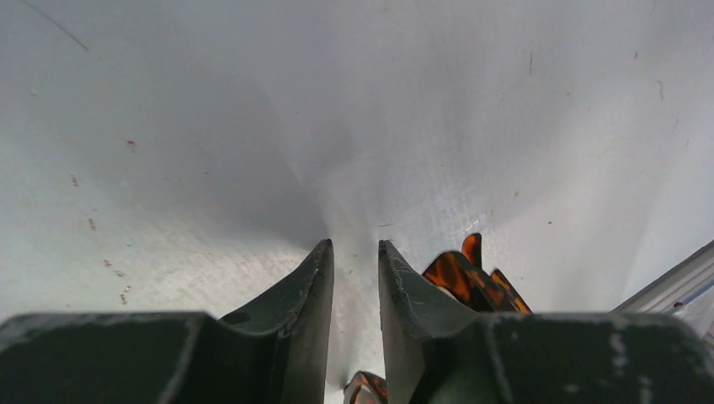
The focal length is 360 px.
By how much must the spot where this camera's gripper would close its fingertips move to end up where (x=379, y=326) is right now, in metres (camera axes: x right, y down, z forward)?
(0.013, 0.049, 0.048)

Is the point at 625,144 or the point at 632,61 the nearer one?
the point at 632,61

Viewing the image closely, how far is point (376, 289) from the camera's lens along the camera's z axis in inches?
7.07

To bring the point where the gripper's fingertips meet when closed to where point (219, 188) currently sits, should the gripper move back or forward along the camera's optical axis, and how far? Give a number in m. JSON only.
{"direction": "back", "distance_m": 0.030}

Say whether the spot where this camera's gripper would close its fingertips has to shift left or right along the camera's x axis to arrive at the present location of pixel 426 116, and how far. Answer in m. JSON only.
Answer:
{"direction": "right", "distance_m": 0.028}

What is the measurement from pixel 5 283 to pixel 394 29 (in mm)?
141

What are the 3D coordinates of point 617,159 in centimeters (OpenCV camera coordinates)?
(15.3, -2.6, 21.3)

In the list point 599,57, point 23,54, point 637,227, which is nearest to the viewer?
point 23,54

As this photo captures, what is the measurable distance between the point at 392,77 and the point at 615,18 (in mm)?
109

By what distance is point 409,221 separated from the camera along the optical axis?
0.165 meters

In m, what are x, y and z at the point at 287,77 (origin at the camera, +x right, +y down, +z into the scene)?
(-0.022, -0.038, 0.110)

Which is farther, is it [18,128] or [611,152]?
[611,152]

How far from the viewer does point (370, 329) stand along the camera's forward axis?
0.195 m

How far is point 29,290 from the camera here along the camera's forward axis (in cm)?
11.0

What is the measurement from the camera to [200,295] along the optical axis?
0.137 metres

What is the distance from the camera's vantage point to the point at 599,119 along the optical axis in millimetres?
185

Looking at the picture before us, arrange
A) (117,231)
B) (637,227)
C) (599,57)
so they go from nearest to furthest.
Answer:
1. (117,231)
2. (599,57)
3. (637,227)

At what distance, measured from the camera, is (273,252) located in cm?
14.1

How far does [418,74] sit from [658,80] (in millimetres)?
152

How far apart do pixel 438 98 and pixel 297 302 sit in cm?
9.4

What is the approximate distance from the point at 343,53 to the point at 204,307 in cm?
10.8

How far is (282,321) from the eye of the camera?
0.068m

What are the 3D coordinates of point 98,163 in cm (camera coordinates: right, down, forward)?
(-7.3, -1.1, 10.1)

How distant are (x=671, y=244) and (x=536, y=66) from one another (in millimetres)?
286

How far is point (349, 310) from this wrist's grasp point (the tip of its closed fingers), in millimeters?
46

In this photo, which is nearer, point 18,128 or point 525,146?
point 18,128

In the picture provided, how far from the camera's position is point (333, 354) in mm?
192
